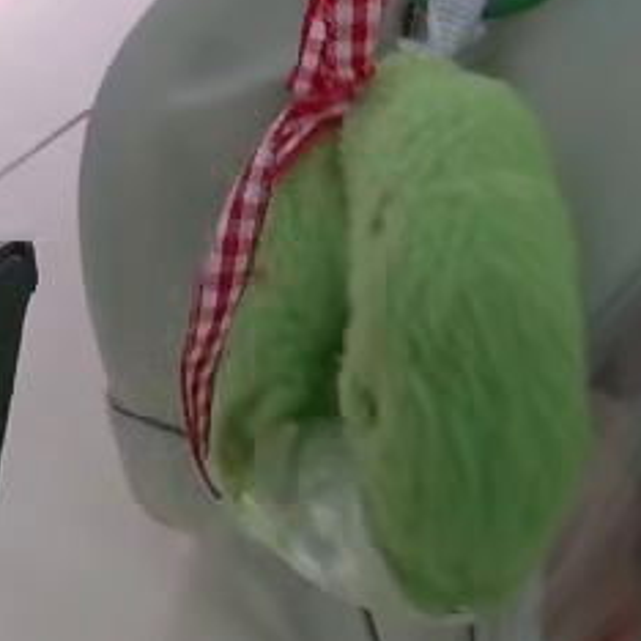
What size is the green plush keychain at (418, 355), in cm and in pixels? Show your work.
Physical size ~ 4.2 cm
Endpoints: (362, 522), (509, 89)
Size in the image = sqrt((509 - 362)**2 + (522 - 89)**2) = 457 px
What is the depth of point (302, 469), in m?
0.120
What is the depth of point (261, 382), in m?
0.124
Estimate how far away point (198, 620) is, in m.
0.229
